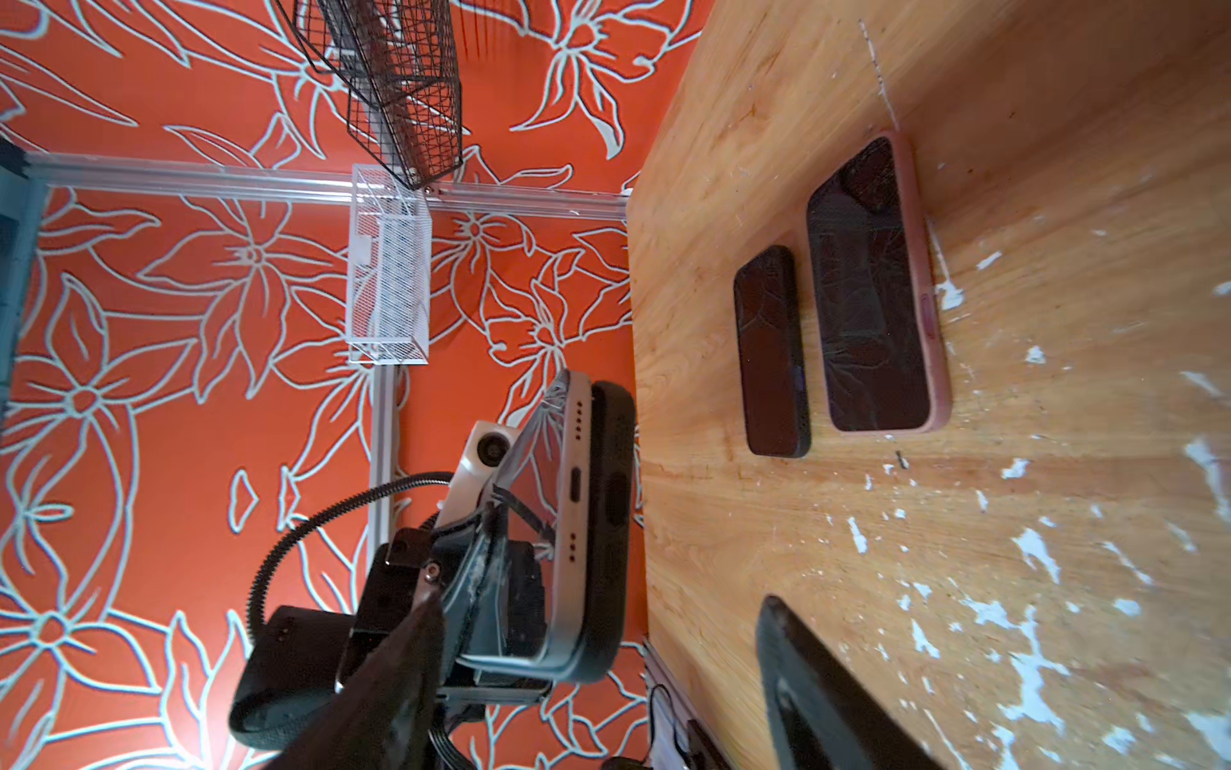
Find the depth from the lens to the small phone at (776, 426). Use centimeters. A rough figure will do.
33 centimeters

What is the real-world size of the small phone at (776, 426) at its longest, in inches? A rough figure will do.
6 inches

